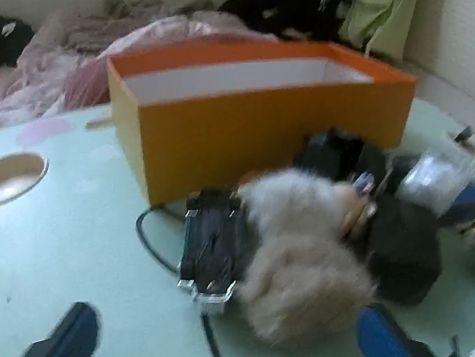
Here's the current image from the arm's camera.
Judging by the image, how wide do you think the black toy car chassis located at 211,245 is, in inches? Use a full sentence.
Side to side, the width of the black toy car chassis located at 211,245 is about 1.1 in.
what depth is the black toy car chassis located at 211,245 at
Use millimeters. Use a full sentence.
From where the picture was taken, the black toy car chassis located at 211,245 is about 155 mm away.
